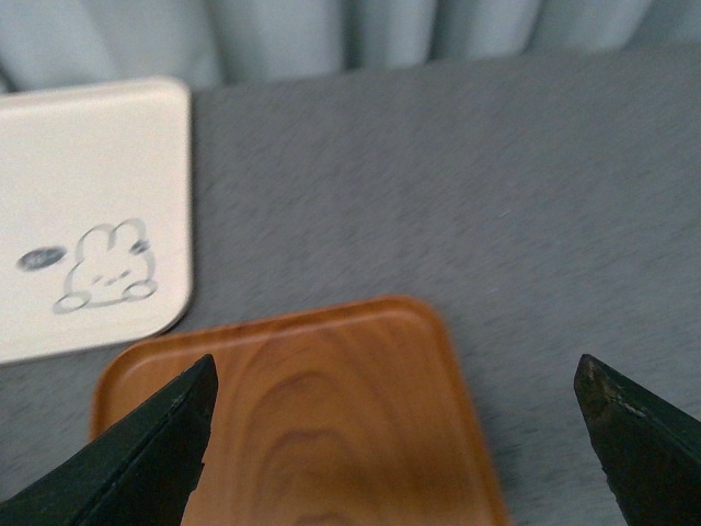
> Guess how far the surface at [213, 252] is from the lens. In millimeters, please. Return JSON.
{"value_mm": 337}
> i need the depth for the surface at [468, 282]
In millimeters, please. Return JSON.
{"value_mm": 322}
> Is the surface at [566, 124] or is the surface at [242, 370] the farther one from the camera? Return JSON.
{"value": "surface at [566, 124]"}
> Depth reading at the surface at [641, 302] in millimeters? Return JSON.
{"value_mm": 314}
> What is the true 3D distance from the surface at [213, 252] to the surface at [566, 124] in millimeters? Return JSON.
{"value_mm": 353}
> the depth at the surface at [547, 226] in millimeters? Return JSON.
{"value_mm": 352}
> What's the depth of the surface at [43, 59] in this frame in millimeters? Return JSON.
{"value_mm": 382}
